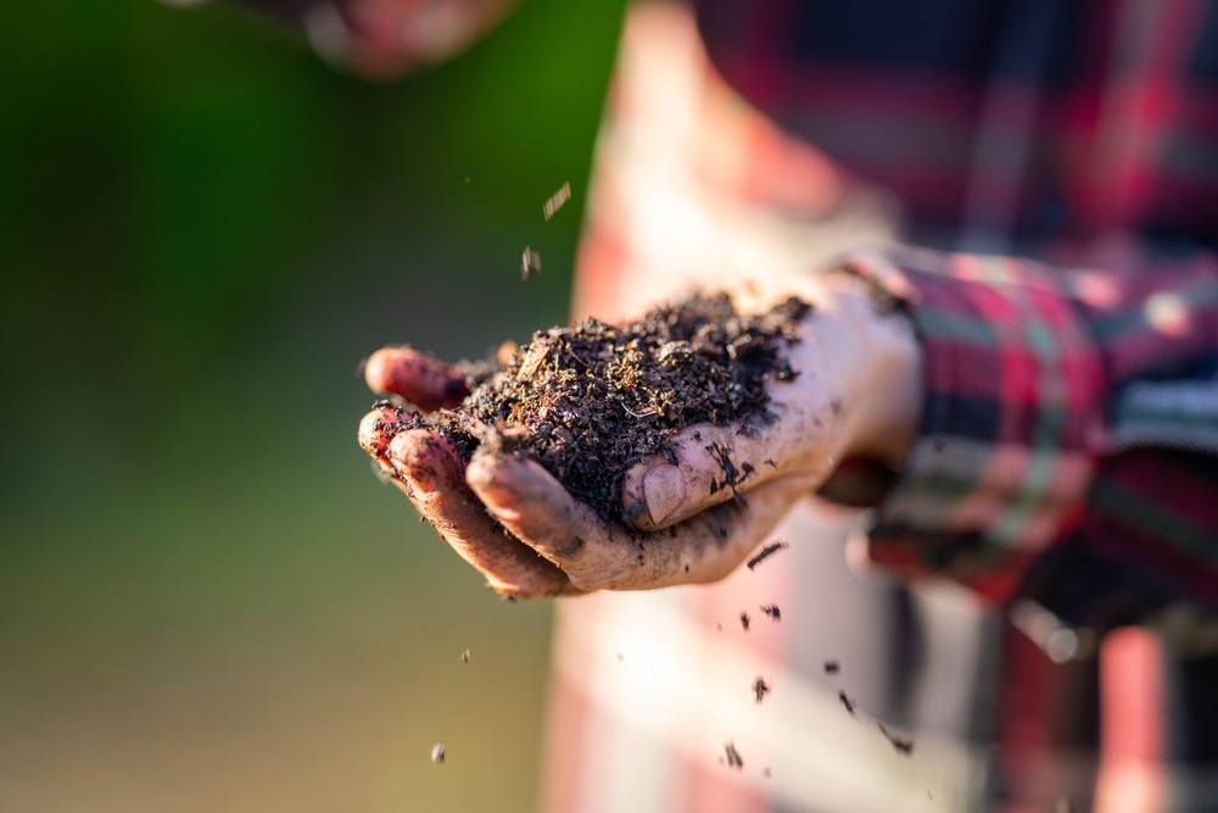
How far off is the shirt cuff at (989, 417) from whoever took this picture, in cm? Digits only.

40.4

